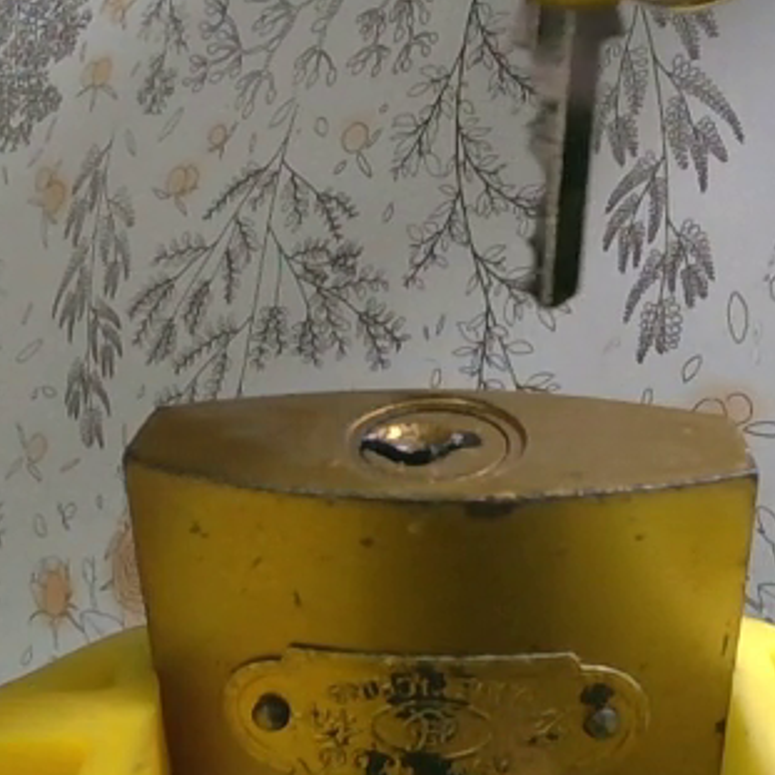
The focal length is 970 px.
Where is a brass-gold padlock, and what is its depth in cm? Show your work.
Pixel: (444, 616)
Edges: (150, 636), (733, 645)
Size in pixels = √((733 - 150)² + (645 - 636)²) = 583 px
Actual size ≈ 4.6 cm
Depth = focal length × actual size / size in pixels = 970 × 4.6 / 583 = 7.7 cm
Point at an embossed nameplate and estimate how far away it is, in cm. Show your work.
Pixel: (345, 721)
Edges: (230, 719), (643, 727)
Size in pixels = √((643 - 230)² + (727 - 719)²) = 413 px
Actual size ≈ 3.2 cm
Depth = focal length × actual size / size in pixels = 970 × 3.2 / 413 = 7.5 cm
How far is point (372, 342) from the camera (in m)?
0.260
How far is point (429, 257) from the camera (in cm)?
25.7
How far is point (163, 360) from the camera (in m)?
0.299
